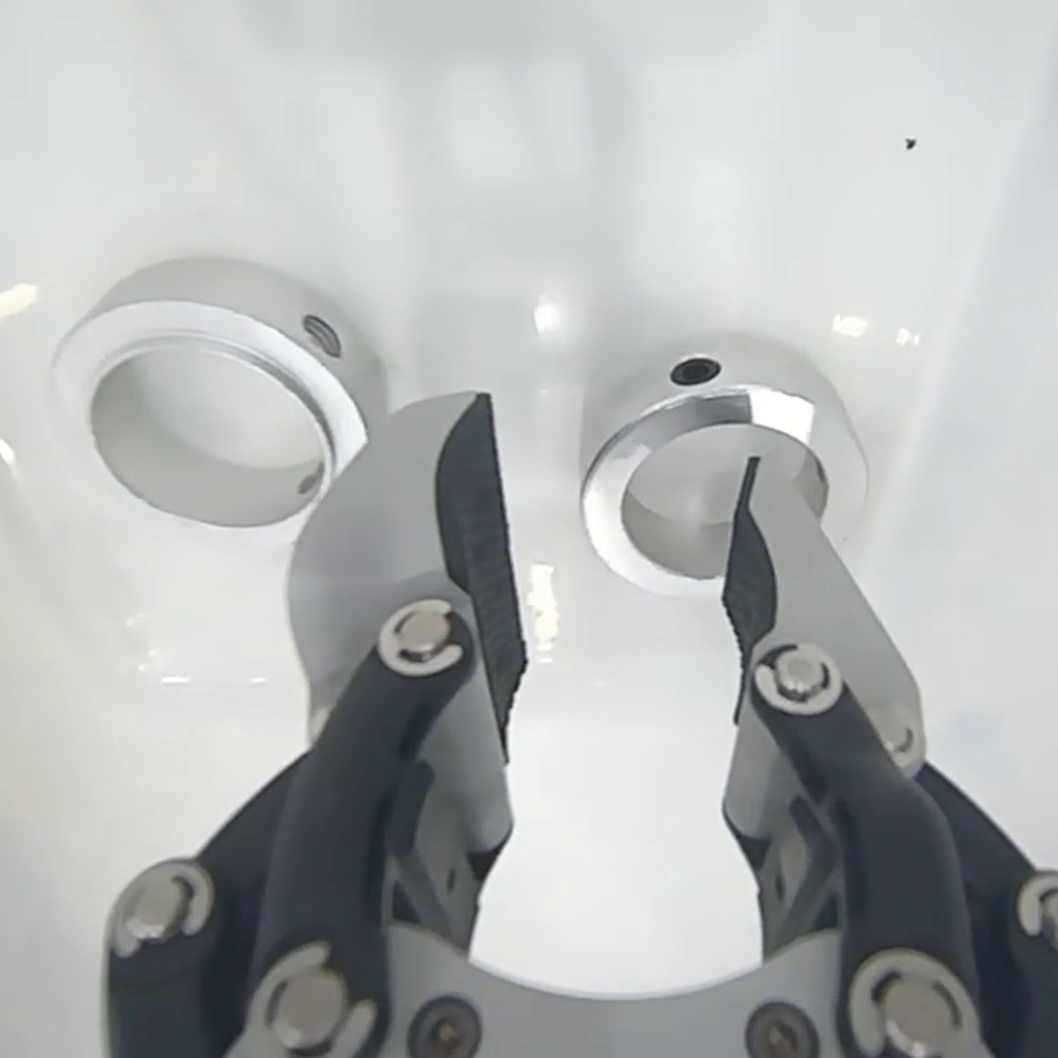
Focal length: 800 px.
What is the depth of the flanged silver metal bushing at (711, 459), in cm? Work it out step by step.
Physical span ≈ 4.6 cm
Opposite edges: (584, 511), (842, 407)
Span in pixels = √((842 - 584)² + (511 - 407)²) = 278 px
Distance = focal length × physical span / span in pixels = 800 × 4.6 / 278 = 13.2 cm
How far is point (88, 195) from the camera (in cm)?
11.3
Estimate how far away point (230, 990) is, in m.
0.065
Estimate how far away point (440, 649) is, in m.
0.085
